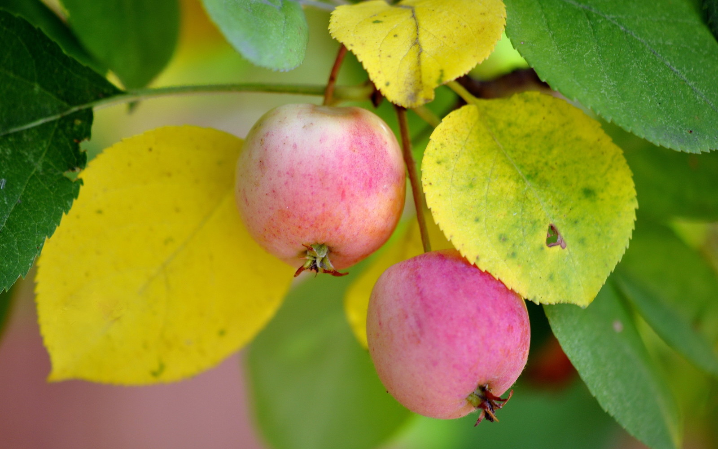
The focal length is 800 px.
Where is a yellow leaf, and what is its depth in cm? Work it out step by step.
Pixel: (155, 264)
Opposite edges: (99, 380), (217, 131)
Size in pixels = sqrt((217 - 99)**2 + (380 - 131)**2) = 276 px
True size ~ 7.2 cm
Depth = focal length * true size / size in pixels = 800 * 7.2 / 276 = 20.9 cm
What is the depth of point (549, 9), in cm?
18.4
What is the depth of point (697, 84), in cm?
18.1
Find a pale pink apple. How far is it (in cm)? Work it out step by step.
Pixel: (446, 336)
Opposite edges: (390, 267), (502, 405)
Size in pixels = sqrt((502 - 390)**2 + (405 - 267)**2) = 178 px
True size ~ 3.7 cm
Depth = focal length * true size / size in pixels = 800 * 3.7 / 178 = 16.6 cm
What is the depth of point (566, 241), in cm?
17.1
